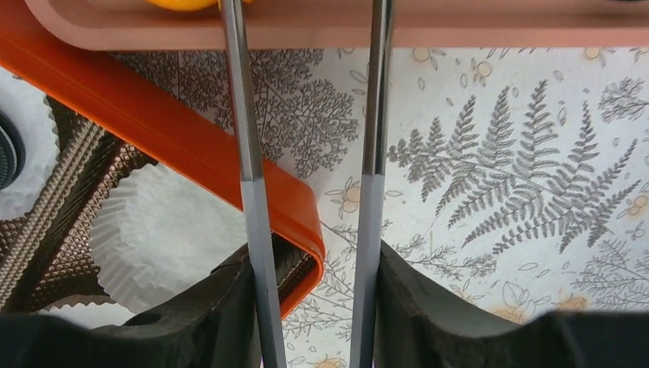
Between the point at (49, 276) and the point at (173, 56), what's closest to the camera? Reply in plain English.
Between the point at (49, 276) and the point at (173, 56), the one that comes first in depth is the point at (173, 56).

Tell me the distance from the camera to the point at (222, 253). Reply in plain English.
The point at (222, 253) sits 22.0 cm from the camera.

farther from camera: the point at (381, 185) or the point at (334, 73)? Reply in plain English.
In this photo, of the point at (381, 185) and the point at (334, 73), the more distant one is the point at (334, 73).

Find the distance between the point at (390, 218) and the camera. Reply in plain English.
The camera is separated from the point at (390, 218) by 23.1 cm.

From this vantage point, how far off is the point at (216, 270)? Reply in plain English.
The point at (216, 270) is at a depth of 10.5 cm.

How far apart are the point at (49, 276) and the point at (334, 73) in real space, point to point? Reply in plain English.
The distance from the point at (49, 276) to the point at (334, 73) is 18.5 cm.

